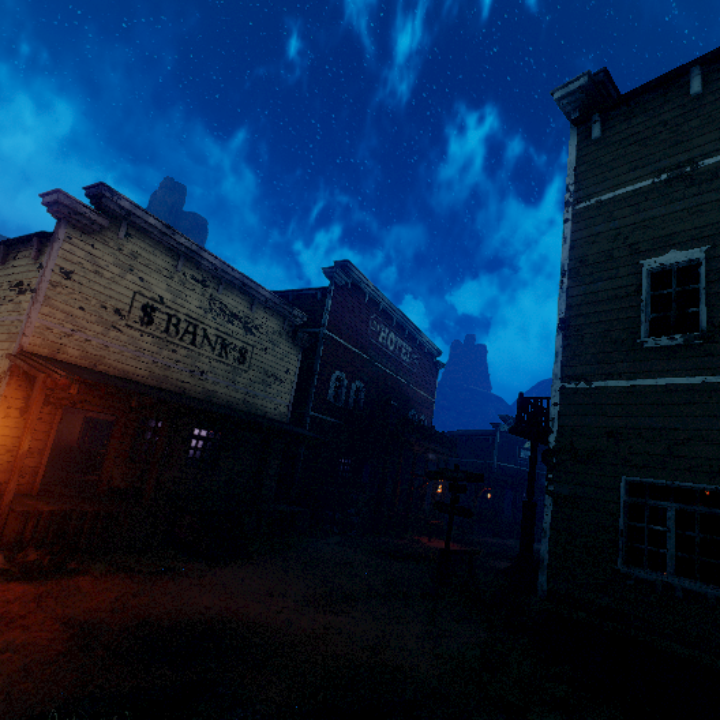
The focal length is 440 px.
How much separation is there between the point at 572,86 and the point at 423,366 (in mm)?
22930

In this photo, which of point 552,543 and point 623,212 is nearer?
point 552,543

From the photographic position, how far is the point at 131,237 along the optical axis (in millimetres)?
12662

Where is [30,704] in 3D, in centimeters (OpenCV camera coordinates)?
(-330, 346, 429)

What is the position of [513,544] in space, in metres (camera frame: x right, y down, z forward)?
(8.92, 10.79, 24.69)

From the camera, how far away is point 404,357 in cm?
2912

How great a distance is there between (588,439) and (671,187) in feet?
16.2

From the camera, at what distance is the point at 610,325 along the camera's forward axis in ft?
27.0

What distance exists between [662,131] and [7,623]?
13.7m

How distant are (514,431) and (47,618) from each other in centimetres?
1185

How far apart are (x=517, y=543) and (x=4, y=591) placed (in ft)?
81.6

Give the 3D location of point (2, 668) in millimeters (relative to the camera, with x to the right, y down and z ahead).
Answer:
(-4014, 3476, 4829)

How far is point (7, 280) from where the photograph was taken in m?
11.6

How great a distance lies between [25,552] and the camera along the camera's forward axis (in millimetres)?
7884

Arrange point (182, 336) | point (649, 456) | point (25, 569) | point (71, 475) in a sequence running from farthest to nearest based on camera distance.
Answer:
point (71, 475), point (182, 336), point (25, 569), point (649, 456)

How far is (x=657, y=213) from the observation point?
8.19 m

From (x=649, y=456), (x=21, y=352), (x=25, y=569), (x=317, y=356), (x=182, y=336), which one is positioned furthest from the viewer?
(x=317, y=356)

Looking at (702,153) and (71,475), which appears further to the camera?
(71,475)

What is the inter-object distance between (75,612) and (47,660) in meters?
1.61

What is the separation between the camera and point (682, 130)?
8.31 metres

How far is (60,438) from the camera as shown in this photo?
18335mm

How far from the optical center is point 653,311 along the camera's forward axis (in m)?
12.3

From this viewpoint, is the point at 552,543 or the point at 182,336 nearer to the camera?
the point at 552,543
